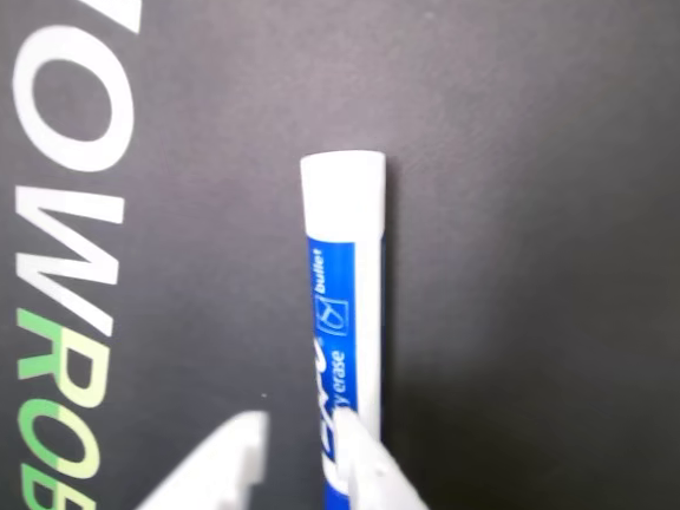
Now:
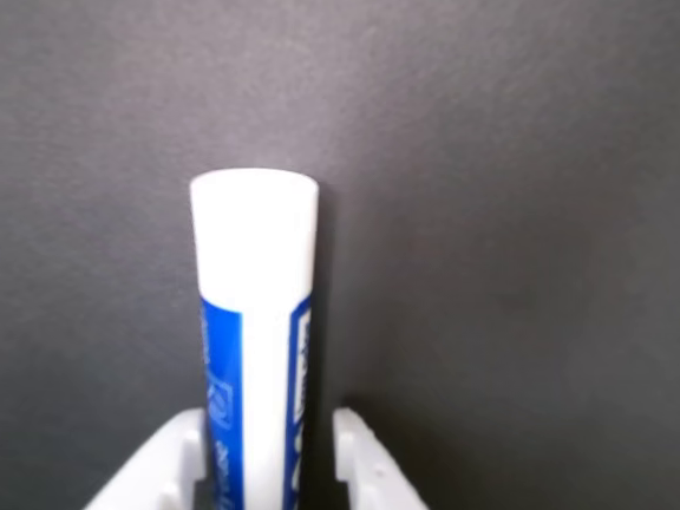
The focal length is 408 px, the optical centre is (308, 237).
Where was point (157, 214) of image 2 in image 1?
[260, 191]
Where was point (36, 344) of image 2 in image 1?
[179, 293]
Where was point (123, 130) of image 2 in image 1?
[237, 135]
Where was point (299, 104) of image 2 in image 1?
[351, 104]
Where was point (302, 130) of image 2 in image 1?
[355, 121]
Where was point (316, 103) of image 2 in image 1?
[363, 102]
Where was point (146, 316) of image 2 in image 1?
[254, 267]
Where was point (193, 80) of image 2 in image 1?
[280, 97]
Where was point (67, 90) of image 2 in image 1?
[202, 113]
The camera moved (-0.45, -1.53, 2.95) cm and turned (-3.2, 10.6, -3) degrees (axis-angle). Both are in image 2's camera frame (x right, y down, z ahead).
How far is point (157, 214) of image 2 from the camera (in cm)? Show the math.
Match in image 1: (260, 191)
Lens distortion: small
With the camera's turn undone = (260, 191) rotated by (3.2, -10.6, 3) degrees = (183, 161)
Parallax in y = 161 − 214 = -53 px
Pixels from centre = 161 − 237 = -76 px
Depth = (focal length × move down − pixels from centre × move ahead) ÷ parallax = (408 × (-1.53) − (-76) × 2.95) ÷ (-53) = (-624.24 − (-224.2)) ÷ (-53) = -400.04 ÷ (-53) = 7.5 cm
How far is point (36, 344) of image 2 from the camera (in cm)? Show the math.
Match in image 1: (179, 293)
Lens distortion: small
With the camera's turn undone = (179, 293) rotated by (3.2, -10.6, 3) degrees = (88, 264)
Parallax in y = 264 − 344 = -80 px
Pixels from centre = 264 − 237 = 27 px
Depth = (focal length × move down − pixels from centre × move ahead) ÷ parallax = (408 × (-1.53) − 27 × 2.95) ÷ (-80) = (-624.24 − 79.65) ÷ (-80) = -703.89 ÷ (-80) = 8.8 cm
